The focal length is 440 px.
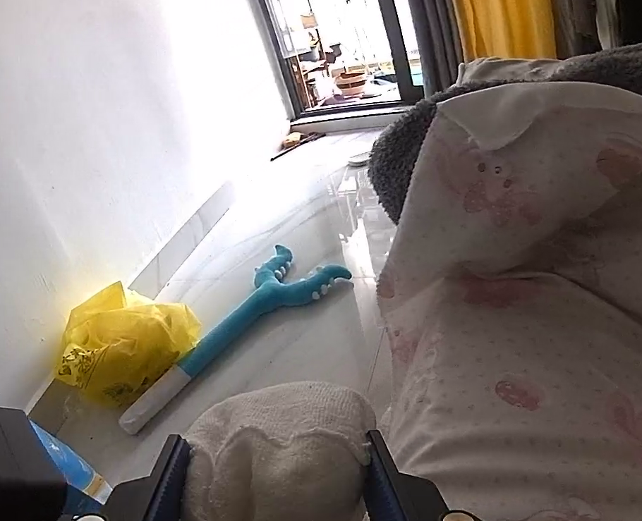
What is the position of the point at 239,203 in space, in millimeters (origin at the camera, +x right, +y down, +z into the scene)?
(-312, -227, 1666)

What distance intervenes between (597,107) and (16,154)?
1.053 meters

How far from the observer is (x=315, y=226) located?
1358 millimetres

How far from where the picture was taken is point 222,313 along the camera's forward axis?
109.0 centimetres

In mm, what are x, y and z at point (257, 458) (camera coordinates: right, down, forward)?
(-15, 49, 99)

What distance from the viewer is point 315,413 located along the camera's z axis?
0.112 metres

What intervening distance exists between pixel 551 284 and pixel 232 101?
1.693m

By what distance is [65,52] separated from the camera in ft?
3.028

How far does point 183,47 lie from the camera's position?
4.633 ft

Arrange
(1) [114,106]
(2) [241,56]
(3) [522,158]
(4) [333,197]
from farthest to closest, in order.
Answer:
(2) [241,56] > (4) [333,197] > (1) [114,106] > (3) [522,158]

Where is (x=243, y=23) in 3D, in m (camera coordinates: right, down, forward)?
(-0.333, -1.151, 1.838)

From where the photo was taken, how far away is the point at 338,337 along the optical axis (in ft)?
3.042

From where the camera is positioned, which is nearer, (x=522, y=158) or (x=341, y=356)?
(x=522, y=158)

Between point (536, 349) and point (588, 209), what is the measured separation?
0.091 meters

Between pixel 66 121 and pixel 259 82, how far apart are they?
1.185 meters

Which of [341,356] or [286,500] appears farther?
[341,356]

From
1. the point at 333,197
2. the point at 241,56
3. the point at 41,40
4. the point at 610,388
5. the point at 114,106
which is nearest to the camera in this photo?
the point at 610,388

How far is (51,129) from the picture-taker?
900mm

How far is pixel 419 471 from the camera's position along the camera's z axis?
20.5 centimetres

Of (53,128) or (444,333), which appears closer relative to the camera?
(444,333)

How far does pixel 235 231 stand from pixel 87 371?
2.509 ft

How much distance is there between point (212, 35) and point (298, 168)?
0.686 m

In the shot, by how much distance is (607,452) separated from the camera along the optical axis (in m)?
0.165
